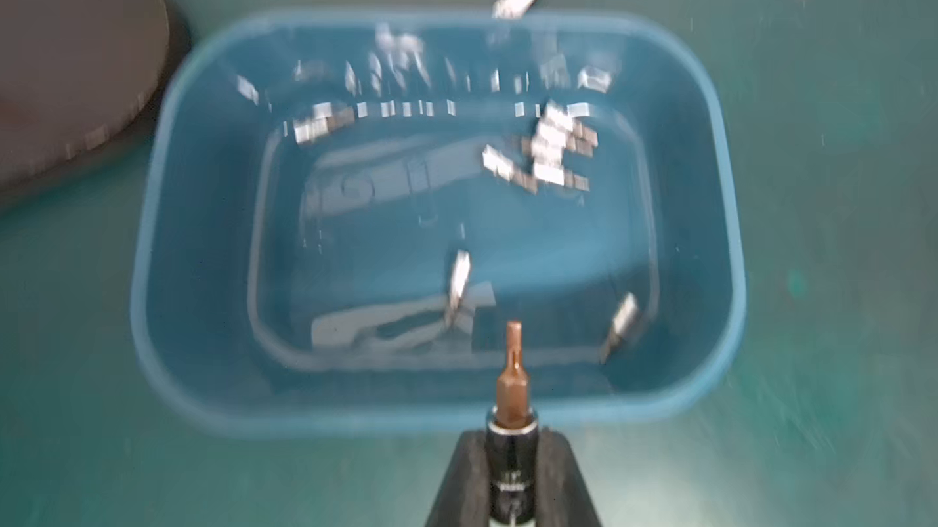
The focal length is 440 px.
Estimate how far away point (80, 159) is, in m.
0.228
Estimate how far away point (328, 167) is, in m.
0.242
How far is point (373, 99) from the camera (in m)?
0.243
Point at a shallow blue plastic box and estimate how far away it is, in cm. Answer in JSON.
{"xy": [296, 245], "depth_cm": 23.2}
